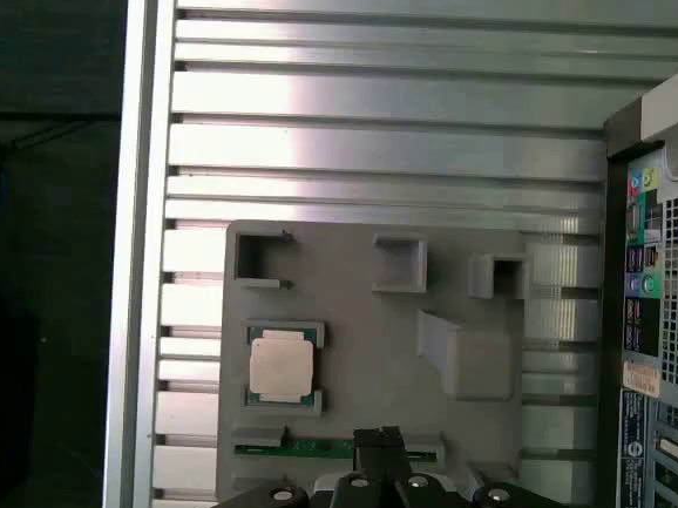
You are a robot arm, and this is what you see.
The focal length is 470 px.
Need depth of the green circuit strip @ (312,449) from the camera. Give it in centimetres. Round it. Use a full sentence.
The estimated depth of the green circuit strip @ (312,449) from the camera is 31cm.
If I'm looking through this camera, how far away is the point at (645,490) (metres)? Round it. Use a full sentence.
The z-distance from the camera to the point at (645,490) is 0.31m.
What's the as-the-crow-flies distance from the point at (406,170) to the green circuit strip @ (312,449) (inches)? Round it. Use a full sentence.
Taking depth into account, the point at (406,170) and the green circuit strip @ (312,449) are 8in apart.
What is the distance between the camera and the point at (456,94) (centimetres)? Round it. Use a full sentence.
Looking through the camera, the point at (456,94) is about 35cm away.
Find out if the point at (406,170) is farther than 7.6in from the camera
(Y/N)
Y.
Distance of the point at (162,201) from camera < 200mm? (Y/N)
N.
